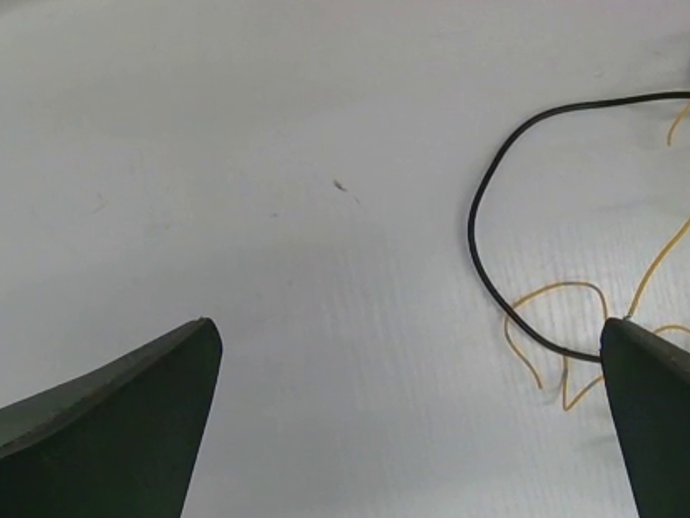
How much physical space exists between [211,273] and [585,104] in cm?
19.7

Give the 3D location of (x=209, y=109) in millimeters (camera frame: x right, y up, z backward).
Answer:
(-68, 72, -327)

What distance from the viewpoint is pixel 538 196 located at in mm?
305

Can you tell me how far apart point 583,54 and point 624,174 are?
2.44 inches

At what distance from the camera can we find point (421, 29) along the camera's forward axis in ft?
1.045

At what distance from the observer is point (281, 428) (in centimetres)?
30.9

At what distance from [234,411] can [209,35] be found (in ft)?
0.601

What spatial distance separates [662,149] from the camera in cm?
30.0

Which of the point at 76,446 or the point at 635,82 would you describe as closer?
the point at 76,446

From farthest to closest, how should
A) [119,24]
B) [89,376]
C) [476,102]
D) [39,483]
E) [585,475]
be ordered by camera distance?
[119,24]
[476,102]
[585,475]
[89,376]
[39,483]

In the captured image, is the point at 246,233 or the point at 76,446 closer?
the point at 76,446

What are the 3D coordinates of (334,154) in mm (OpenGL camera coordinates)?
(-7, 49, -318)

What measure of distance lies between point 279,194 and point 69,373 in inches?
5.15

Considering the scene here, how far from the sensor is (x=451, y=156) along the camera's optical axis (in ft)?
1.021

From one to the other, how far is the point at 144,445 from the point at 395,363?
201 millimetres

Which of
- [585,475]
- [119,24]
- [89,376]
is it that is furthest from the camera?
[119,24]

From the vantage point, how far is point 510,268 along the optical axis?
303mm

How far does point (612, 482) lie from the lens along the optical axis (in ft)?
0.951

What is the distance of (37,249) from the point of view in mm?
330

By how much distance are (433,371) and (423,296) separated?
3.5cm

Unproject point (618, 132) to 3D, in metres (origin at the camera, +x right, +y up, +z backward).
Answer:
(0.129, 0.060, -0.304)

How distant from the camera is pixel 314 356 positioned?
1.017 ft
